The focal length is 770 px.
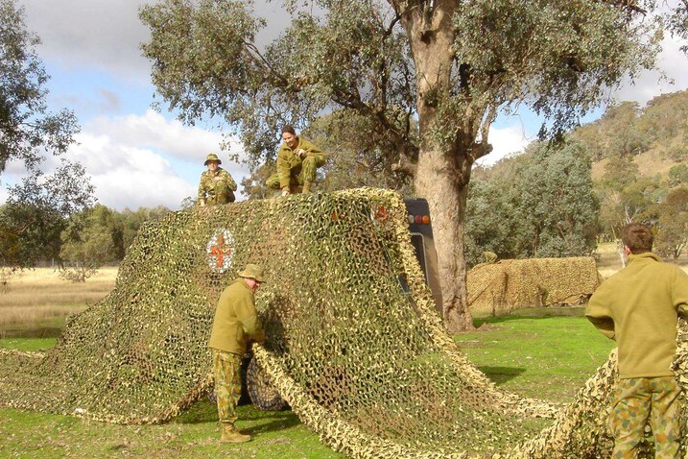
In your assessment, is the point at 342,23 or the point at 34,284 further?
the point at 34,284

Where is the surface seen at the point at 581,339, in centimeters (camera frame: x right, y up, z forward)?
(472, -218, 1519)

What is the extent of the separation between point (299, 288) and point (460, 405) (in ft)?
6.71

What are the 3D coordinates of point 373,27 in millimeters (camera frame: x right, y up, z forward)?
(662, 4479, 17210)

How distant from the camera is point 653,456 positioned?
5317 mm

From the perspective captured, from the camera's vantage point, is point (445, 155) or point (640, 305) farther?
point (445, 155)

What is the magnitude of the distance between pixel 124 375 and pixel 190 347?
1.04 meters

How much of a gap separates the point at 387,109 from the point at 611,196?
52.9 meters

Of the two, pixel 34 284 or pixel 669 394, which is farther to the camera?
pixel 34 284

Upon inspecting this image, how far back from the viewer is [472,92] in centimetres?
1566

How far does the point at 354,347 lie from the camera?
296 inches

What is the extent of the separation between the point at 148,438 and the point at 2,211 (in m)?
13.8

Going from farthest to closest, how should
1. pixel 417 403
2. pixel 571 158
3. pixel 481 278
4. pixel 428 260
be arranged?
pixel 571 158, pixel 481 278, pixel 428 260, pixel 417 403

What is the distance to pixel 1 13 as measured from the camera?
18793 mm

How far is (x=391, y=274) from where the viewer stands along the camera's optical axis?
314 inches

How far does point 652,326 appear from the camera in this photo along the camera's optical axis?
4776 millimetres

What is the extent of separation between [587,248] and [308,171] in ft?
115

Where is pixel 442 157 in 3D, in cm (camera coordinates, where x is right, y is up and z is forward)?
(218, 157, 1699)

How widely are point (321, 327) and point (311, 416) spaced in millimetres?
935

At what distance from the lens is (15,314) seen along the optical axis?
2517 centimetres

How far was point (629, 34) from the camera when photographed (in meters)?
15.6

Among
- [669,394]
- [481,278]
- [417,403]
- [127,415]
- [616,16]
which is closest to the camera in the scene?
[669,394]

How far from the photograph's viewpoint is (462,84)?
56.4 ft
